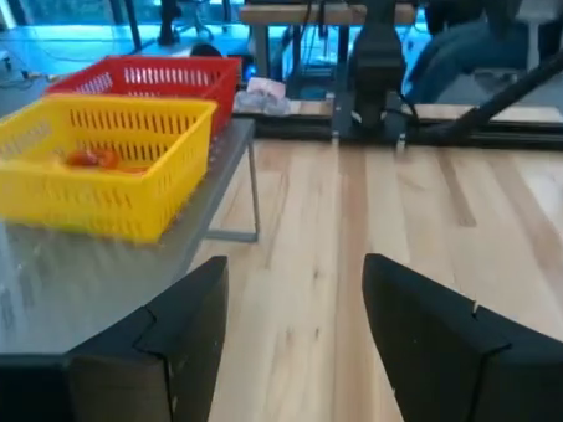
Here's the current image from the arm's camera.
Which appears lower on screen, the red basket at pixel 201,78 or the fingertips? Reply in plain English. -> In the frame, the fingertips appear lower than the red basket at pixel 201,78.
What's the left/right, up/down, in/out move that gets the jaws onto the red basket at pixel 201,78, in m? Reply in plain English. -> From the current fingertip position, the red basket at pixel 201,78 is reached by moving 0.074 meters to the left, 0.035 meters up and 0.327 meters forward.
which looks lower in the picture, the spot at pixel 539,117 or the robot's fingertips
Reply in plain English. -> In the picture, the robot's fingertips appear lower than the spot at pixel 539,117.
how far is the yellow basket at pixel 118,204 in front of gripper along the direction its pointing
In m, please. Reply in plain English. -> The forward offset of the yellow basket at pixel 118,204 from the gripper's fingertips along the approach axis is 0.123 meters.
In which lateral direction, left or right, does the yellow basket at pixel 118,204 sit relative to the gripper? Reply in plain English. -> In the photo, the yellow basket at pixel 118,204 is found to the left of the gripper.
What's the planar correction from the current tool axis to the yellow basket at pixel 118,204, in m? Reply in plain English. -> To line the gripper up with the yellow basket at pixel 118,204 in its own frame, it should move 0.095 meters to the left and 0.026 meters down.
